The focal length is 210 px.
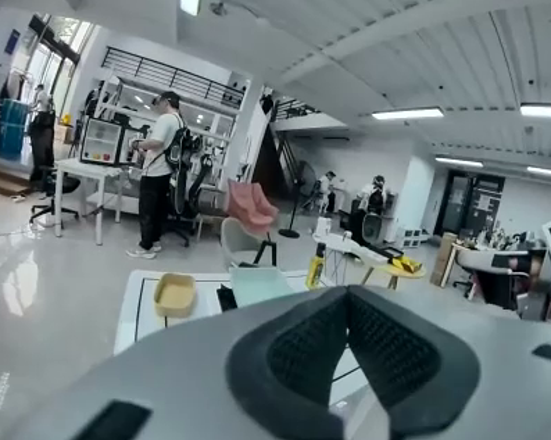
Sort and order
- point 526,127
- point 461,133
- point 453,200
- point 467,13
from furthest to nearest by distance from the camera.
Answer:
point 453,200 > point 461,133 > point 526,127 > point 467,13

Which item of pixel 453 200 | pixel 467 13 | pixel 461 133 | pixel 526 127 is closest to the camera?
pixel 467 13

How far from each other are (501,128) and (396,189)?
2.527 m

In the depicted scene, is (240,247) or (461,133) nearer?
(240,247)

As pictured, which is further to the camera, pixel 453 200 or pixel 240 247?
pixel 453 200

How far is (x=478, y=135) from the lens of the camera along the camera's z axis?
2.464m

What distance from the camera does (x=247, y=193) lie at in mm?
3350

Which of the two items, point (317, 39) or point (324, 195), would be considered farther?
point (324, 195)

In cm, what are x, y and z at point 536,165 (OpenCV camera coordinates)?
(483.8, -84.7, 187.9)

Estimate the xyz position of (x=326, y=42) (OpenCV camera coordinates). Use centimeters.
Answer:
(48.2, -215.3, 195.6)

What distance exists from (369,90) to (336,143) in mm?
2497

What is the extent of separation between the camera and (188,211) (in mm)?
2754

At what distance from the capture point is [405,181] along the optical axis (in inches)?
154.37

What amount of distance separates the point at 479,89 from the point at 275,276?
303.3 centimetres

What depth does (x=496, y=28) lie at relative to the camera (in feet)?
1.960

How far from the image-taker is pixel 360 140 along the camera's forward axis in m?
4.716

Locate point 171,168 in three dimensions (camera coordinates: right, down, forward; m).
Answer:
(-1.058, -0.476, 2.090)

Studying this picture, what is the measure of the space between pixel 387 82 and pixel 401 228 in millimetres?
3316

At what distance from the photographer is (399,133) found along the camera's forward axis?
12.928 ft

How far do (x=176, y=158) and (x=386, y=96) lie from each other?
3197 millimetres

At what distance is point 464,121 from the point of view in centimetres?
226.4

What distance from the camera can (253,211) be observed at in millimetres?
3223

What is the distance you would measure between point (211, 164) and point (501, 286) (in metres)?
2.892
